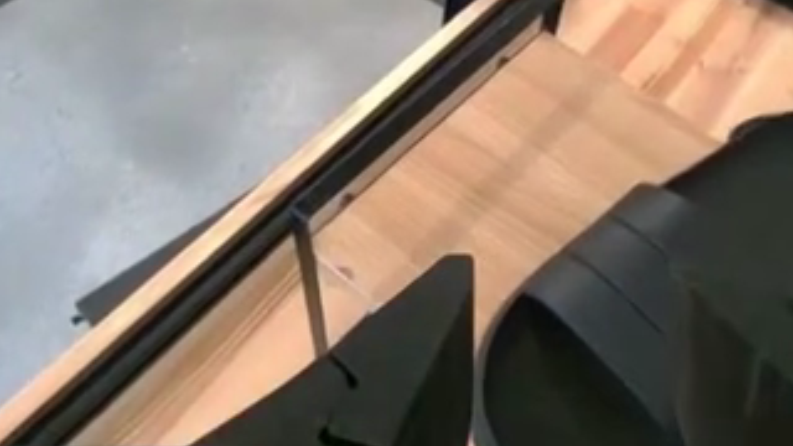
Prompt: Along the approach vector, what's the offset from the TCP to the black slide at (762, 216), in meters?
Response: 0.248 m

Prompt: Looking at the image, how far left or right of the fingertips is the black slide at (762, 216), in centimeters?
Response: right 10.6 cm

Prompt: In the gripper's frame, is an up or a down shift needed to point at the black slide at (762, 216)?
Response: down

